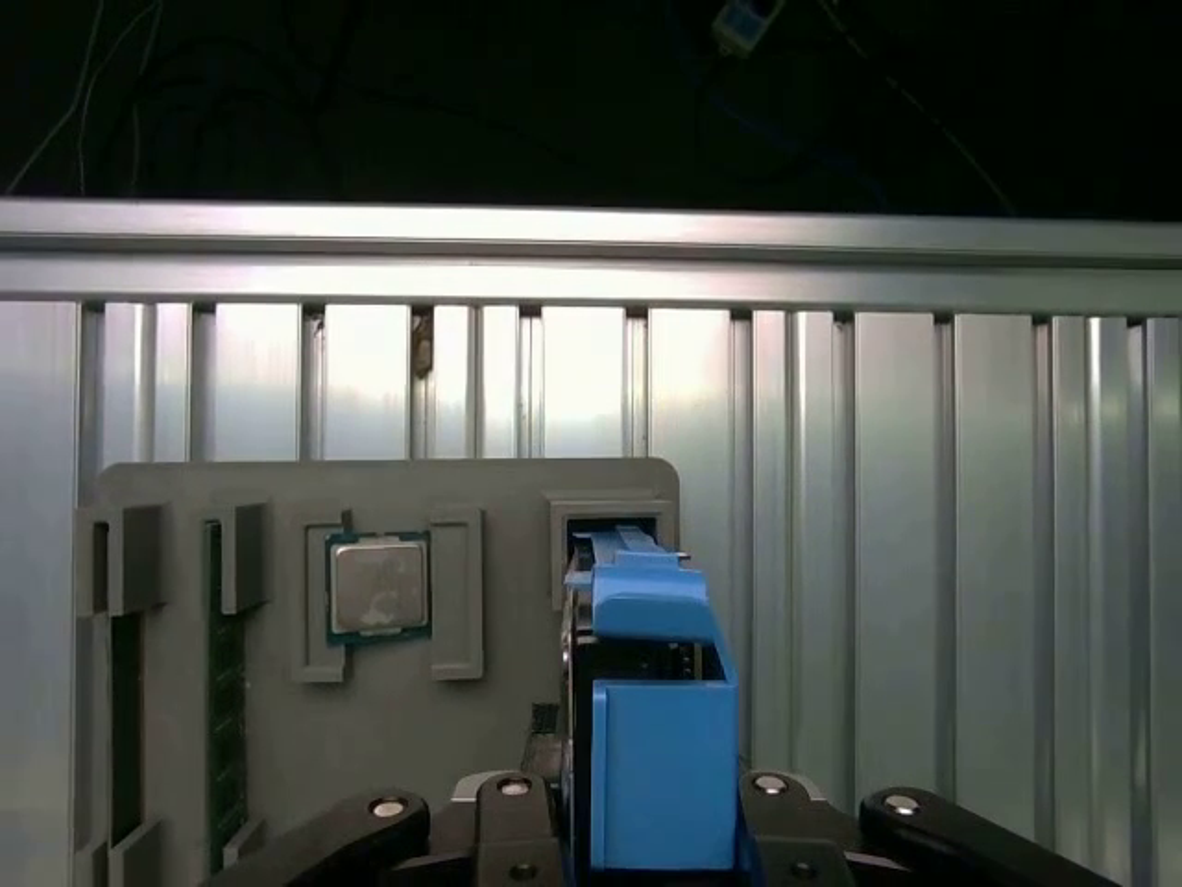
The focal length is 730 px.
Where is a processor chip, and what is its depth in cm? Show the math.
Position in the image: (375, 571)
Edge pixels: (375, 536), (379, 634)
Size in the image = sqrt((379 - 375)^2 + (634 - 536)^2) = 98 px
Physical size: about 3.4 cm
Depth = focal length * physical size / size in the image = 730 * 3.4 / 98 = 25.3 cm
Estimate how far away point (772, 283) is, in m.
0.280
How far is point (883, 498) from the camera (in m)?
0.282
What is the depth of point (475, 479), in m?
0.262
